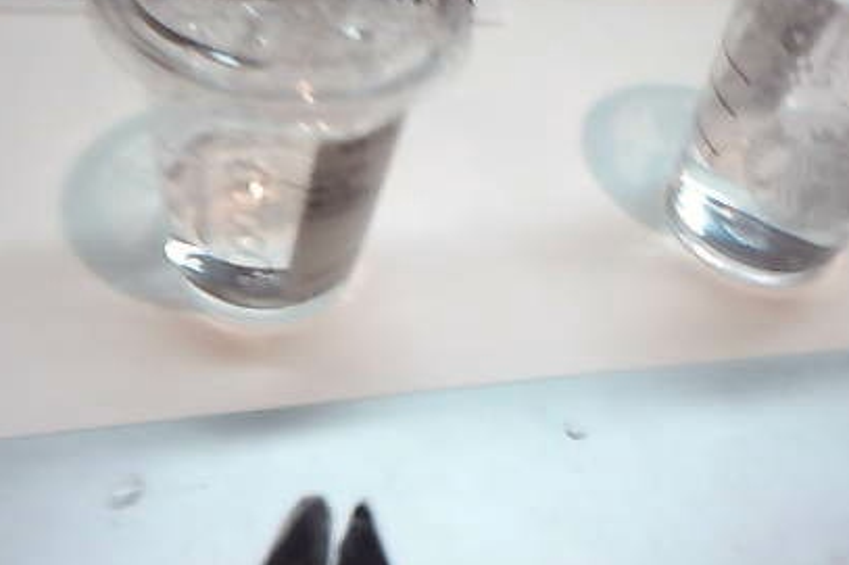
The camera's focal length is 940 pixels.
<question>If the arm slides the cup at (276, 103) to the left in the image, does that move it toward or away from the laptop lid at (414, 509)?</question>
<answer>Away from</answer>
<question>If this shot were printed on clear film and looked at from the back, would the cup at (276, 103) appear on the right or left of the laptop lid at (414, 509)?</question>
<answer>Right</answer>
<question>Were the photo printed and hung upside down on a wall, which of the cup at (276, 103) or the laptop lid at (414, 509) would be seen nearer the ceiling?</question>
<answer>The laptop lid</answer>
